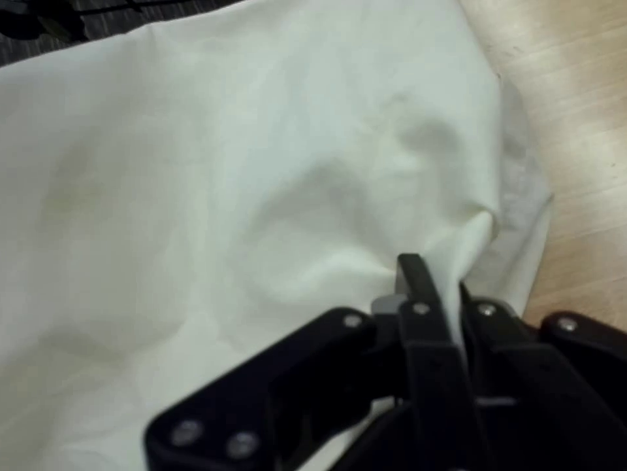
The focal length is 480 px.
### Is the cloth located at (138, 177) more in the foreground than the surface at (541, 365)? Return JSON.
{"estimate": false}

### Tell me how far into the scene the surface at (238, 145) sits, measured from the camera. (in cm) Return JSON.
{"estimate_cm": 22.5}

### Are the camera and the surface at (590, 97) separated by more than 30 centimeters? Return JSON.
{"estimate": false}

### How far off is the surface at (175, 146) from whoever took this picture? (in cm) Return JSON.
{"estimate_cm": 23.8}

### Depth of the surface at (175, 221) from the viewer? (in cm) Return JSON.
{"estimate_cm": 23.4}

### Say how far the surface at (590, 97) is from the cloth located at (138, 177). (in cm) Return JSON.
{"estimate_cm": 22.2}

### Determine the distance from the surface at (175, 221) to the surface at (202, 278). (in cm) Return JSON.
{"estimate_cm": 3.1}

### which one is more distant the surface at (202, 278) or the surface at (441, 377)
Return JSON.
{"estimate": "surface at (202, 278)"}

